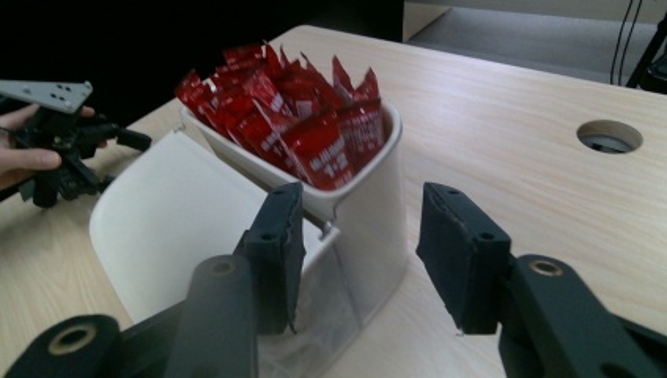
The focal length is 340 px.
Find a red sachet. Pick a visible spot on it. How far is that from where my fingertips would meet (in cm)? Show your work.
Where the fingertips would meet: at (360, 208), depth ≈ 11.2 cm
Red sachet: at (313, 142), depth ≈ 14.8 cm
Forward = object depth - fingertip depth = 14.8 - 11.2 = 3.6 cm
Right of the fingertips ≈ -1.7 cm
Down from the fingertips ≈ -2.6 cm
Straight-line distance = √(forward² + right² + down²) = √(3.6² + (-1.7)² + (-2.6)²) = 4.8 cm
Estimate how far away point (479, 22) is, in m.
2.034
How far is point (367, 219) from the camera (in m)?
0.176
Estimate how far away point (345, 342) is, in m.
0.232
